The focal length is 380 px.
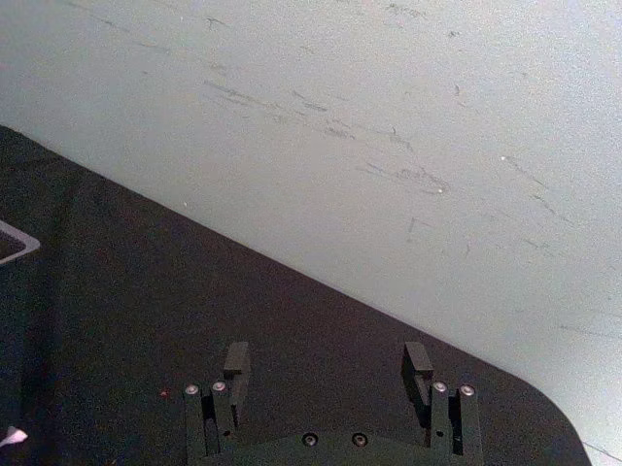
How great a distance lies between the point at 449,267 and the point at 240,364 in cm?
31.5

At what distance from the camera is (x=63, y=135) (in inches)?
19.09

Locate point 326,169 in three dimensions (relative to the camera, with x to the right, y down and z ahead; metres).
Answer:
(0.019, -0.068, 0.407)

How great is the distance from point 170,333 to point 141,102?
279 millimetres

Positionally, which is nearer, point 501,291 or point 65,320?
point 65,320

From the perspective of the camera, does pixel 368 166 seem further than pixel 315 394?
Yes

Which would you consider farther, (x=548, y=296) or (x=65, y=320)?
(x=548, y=296)

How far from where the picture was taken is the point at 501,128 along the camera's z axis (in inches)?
13.66

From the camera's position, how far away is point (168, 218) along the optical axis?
443 mm

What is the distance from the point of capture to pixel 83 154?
487 mm

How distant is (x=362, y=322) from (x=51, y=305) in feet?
0.923

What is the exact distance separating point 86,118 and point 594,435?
27.80 inches

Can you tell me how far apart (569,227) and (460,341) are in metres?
0.167

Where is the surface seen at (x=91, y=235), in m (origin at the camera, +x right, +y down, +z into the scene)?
(-0.212, 0.002, 0.372)

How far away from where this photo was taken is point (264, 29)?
14.72 inches

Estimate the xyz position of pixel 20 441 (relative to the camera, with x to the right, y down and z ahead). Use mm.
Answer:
(-159, 116, 211)

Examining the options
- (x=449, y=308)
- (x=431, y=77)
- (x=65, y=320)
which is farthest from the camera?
(x=449, y=308)

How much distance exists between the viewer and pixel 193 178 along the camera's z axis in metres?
0.454

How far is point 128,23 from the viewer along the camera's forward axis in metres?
0.410

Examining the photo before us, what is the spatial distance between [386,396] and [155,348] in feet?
0.644

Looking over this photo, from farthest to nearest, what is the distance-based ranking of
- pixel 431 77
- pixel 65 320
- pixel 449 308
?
pixel 449 308 > pixel 431 77 > pixel 65 320

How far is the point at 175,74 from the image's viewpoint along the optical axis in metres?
0.415

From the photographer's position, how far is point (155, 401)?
0.840ft
